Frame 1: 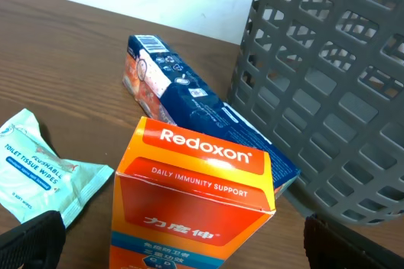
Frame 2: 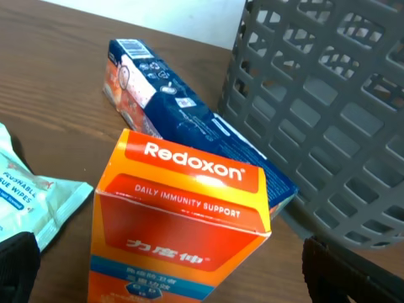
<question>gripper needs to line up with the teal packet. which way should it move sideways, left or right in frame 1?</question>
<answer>Left.</answer>
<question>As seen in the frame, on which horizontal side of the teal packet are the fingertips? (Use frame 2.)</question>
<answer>Right.</answer>
